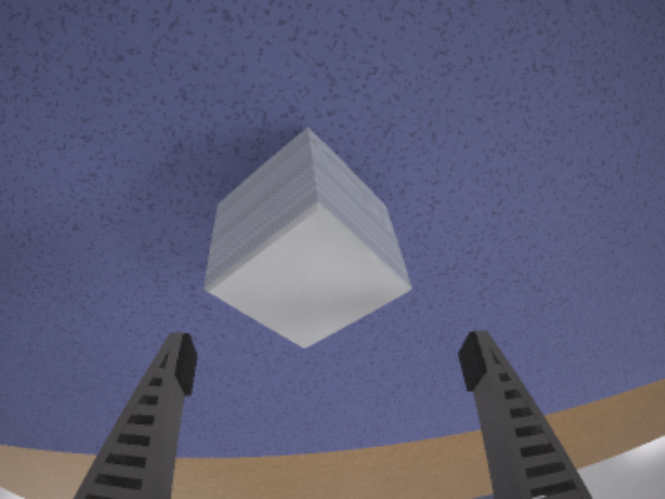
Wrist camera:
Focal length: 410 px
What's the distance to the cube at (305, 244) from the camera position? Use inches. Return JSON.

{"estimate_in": 4.5}

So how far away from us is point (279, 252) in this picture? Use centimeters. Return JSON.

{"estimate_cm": 11.5}

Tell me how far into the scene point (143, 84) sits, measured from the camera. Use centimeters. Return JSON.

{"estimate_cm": 12.1}

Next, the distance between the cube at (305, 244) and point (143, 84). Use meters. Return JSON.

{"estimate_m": 0.080}

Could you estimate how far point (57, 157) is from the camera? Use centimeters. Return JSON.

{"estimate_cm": 13.3}

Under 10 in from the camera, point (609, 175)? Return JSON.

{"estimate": true}

